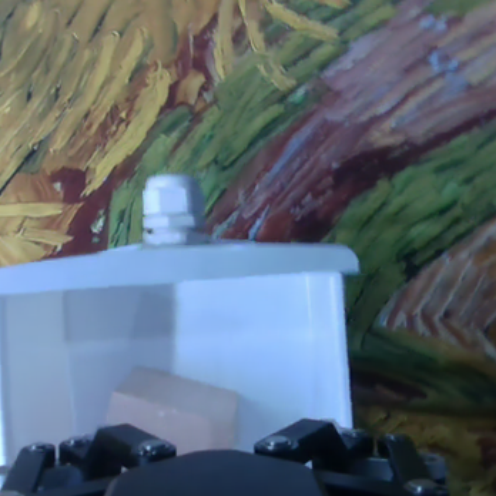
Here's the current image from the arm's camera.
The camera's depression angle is 89 degrees.
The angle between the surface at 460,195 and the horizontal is 0 degrees.
